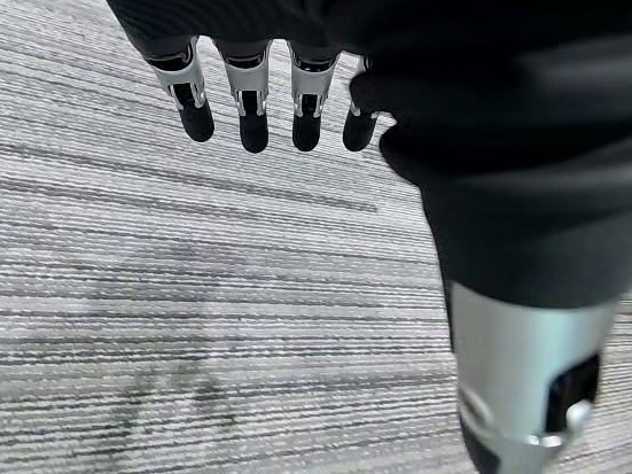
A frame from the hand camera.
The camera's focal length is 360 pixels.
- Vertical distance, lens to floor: 28.2 centimeters
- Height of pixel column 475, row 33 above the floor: 27.0 centimeters
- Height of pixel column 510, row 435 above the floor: 22.5 centimeters
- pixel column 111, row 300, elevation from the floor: 0.0 centimeters
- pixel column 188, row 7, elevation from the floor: 23.7 centimeters
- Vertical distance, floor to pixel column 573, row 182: 26.4 centimeters
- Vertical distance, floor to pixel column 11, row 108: 0.0 centimeters
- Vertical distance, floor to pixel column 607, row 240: 26.1 centimeters
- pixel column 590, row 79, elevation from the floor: 27.4 centimeters
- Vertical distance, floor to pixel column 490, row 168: 25.9 centimeters
